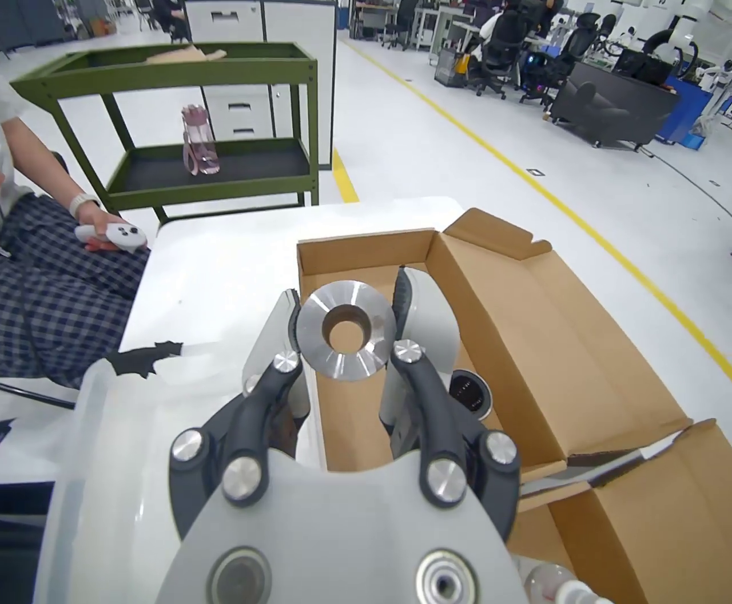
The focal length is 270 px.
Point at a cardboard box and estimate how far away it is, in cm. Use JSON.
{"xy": [575, 393], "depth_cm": 28.7}
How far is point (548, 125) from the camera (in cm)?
315.1
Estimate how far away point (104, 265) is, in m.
0.54
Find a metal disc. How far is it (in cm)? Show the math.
Position in the image: (336, 302)
Edges: (345, 281), (345, 380)
Span in the image = 380 - 281 = 99 px
True span ≈ 3.8 cm
Distance from the camera = focal length × true span / span in the image = 270 × 3.8 / 99 = 10.4 cm
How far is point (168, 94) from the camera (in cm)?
275.1
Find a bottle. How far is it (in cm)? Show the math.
Position in the image: (199, 150)
Edges: (184, 143), (212, 136)
Span in the image = √((212 - 184)² + (143 - 136)²) = 29 px
True span ≈ 9.9 cm
Distance from the camera = focal length × true span / span in the image = 270 × 9.9 / 29 = 92.2 cm
